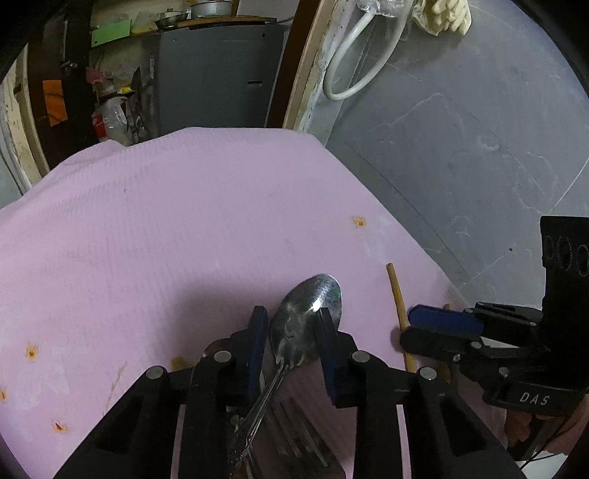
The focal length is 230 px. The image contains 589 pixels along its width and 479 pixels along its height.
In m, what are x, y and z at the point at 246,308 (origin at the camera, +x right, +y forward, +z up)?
(-0.025, 0.124, -0.029)

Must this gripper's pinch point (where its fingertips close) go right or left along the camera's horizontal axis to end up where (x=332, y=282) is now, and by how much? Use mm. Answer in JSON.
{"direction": "right", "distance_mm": 26}

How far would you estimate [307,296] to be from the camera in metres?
0.127

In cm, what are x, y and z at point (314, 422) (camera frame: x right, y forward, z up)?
(1.3, 9.8, -8.8)

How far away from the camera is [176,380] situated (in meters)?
0.069

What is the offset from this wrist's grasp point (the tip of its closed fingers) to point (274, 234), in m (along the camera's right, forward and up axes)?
(-0.011, 0.025, 0.050)

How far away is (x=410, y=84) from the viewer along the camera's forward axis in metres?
0.369

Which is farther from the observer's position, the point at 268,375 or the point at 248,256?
the point at 248,256

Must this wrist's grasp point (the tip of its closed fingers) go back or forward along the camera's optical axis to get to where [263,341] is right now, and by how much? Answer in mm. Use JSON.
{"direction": "back", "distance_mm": 32}

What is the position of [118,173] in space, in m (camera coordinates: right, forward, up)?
(-0.138, 0.134, 0.067)

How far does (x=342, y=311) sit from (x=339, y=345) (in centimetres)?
5.0

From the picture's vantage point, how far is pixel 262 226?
0.156 metres

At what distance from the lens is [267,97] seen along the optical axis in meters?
0.806

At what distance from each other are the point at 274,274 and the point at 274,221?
0.139 feet

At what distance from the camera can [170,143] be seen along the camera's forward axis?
0.166 m

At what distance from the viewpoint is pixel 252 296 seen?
5.05 inches

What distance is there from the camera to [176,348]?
10.0 centimetres

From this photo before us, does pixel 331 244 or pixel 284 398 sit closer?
pixel 284 398

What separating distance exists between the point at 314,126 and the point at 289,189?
0.547 meters

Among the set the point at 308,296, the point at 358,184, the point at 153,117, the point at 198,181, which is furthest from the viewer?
the point at 153,117

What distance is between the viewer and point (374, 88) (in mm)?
453

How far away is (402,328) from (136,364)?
0.549 feet

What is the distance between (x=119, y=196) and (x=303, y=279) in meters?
0.147

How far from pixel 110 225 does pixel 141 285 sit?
5.2cm

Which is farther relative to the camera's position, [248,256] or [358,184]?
[358,184]

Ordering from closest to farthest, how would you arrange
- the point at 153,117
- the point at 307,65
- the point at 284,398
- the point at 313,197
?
the point at 284,398, the point at 313,197, the point at 307,65, the point at 153,117

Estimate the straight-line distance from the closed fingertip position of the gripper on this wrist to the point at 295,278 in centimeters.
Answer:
2.5
